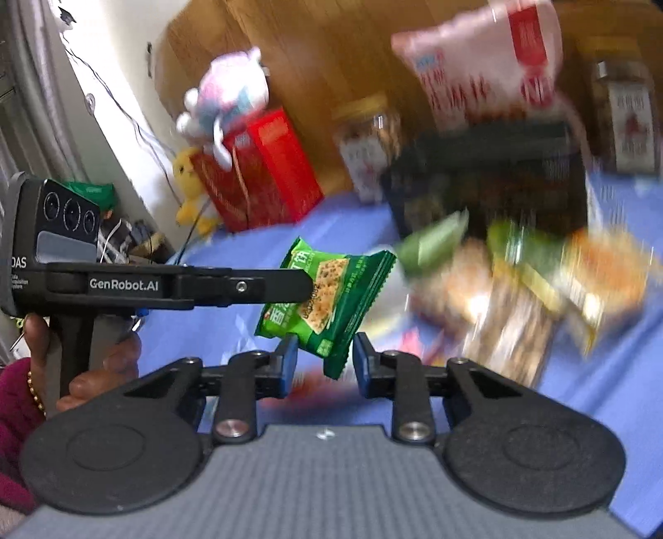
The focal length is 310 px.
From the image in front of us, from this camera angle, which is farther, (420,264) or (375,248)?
(375,248)

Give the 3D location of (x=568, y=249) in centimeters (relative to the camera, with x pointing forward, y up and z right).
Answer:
(17.8, 1.2, 18.5)

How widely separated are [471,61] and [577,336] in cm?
33.1

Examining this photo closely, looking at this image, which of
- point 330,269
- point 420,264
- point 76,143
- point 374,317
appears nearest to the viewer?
point 330,269

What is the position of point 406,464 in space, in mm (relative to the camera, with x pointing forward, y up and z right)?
(46, -36, 15)

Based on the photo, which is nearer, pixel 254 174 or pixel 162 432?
pixel 162 432

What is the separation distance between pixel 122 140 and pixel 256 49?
51.7cm

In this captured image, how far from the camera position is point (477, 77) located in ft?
0.97

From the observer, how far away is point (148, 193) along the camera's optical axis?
0.80 metres

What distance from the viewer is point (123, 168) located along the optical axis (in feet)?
2.43

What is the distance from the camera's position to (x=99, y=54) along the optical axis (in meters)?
0.59

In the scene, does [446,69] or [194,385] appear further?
[446,69]

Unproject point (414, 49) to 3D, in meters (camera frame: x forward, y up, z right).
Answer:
(0.338, 0.299, 0.127)

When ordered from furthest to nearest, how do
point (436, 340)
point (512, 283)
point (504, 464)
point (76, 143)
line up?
point (76, 143) > point (436, 340) > point (512, 283) > point (504, 464)

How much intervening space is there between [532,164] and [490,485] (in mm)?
251

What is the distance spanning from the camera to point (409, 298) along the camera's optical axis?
255 mm

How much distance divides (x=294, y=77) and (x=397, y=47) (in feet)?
0.71

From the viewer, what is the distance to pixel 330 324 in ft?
0.49

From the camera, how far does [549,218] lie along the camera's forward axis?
8.59 inches

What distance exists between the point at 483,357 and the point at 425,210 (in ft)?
0.59

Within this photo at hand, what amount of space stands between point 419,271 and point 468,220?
0.269ft

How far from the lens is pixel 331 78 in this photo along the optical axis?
0.47 metres

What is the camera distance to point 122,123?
27.82 inches
